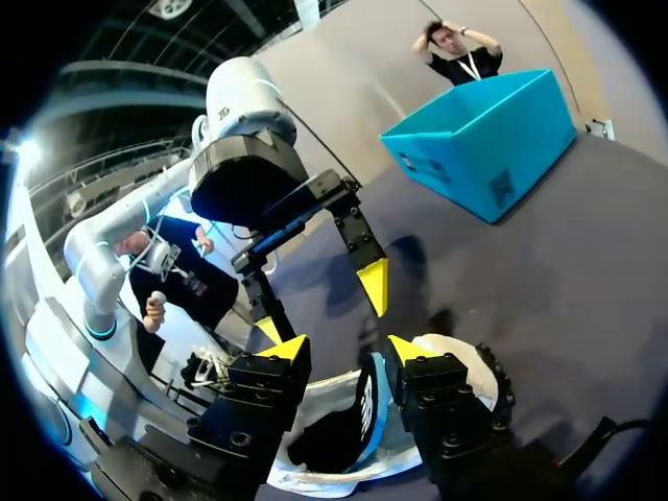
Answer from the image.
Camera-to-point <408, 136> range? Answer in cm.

It's about 32.4 centimetres away.

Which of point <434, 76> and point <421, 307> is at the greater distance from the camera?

Point <434, 76>.

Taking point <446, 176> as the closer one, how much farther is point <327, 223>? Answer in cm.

Roughly 47.7 centimetres.

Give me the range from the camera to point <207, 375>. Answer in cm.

Approximately 161.5 centimetres.

